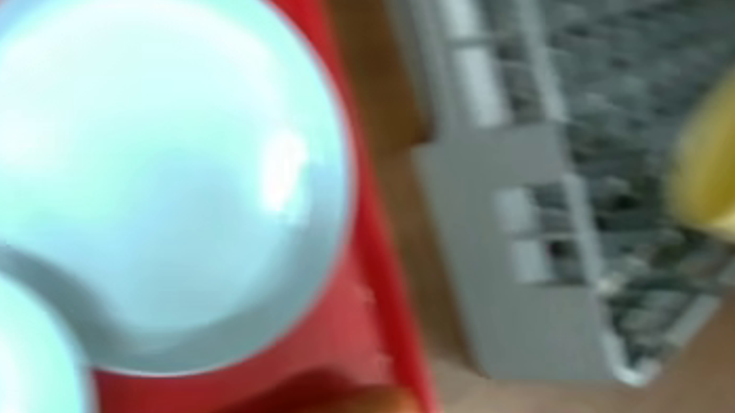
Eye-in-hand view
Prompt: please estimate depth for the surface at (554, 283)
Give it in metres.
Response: 0.386

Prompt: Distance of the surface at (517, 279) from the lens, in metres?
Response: 0.402

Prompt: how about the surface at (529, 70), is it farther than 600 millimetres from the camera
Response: no

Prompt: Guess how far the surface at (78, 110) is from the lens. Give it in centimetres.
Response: 29.8

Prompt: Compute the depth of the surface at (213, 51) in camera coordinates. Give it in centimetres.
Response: 34.0

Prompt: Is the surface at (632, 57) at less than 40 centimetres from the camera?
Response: no

